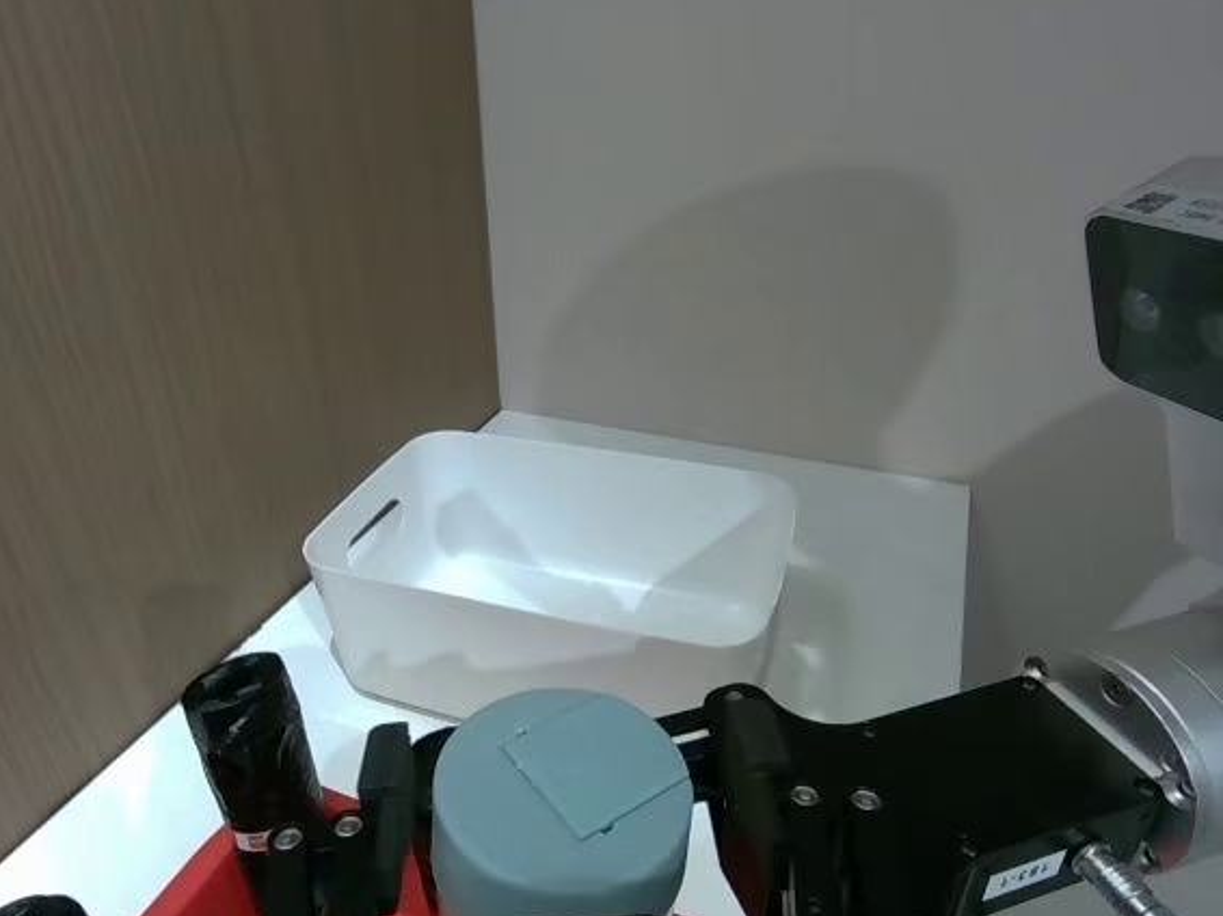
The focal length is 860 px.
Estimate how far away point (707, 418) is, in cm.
86.2
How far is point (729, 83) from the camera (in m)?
0.71
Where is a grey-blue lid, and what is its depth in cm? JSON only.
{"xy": [562, 787], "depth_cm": 16.6}
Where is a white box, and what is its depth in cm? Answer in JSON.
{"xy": [491, 567], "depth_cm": 70.9}
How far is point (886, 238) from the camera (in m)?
0.71
